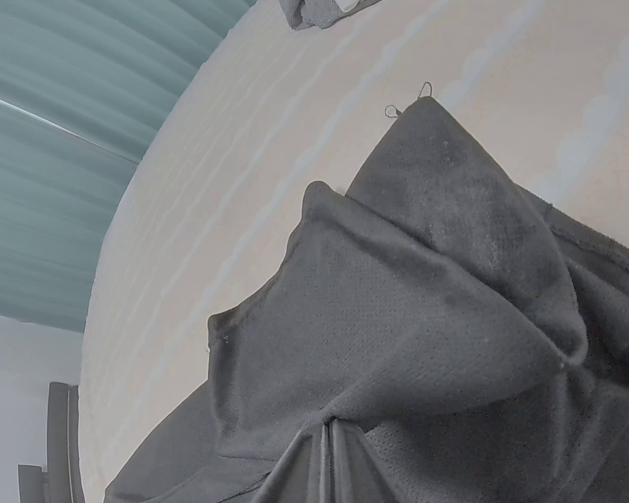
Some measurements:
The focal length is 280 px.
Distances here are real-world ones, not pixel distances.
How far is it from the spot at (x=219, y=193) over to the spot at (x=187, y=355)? Straight-line distance, the spot at (x=219, y=193) to the spot at (x=187, y=355): 17.1 centimeters.
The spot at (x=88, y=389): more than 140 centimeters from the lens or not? No
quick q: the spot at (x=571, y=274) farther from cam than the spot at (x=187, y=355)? No
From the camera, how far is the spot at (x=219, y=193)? By my estimate, the spot at (x=219, y=193) is 29.3 centimeters from the camera.
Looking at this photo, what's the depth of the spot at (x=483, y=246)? The z-distance from the camera to the spot at (x=483, y=246) is 9.5 centimeters.
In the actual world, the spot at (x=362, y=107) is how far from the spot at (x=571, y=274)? Straight-line distance, the spot at (x=362, y=107) to the spot at (x=571, y=274): 16.4 centimeters.
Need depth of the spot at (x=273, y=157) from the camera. The depth at the spot at (x=273, y=157) is 24.0 centimeters.
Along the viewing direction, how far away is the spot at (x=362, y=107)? The depth at the spot at (x=362, y=107) is 18.4 centimeters.
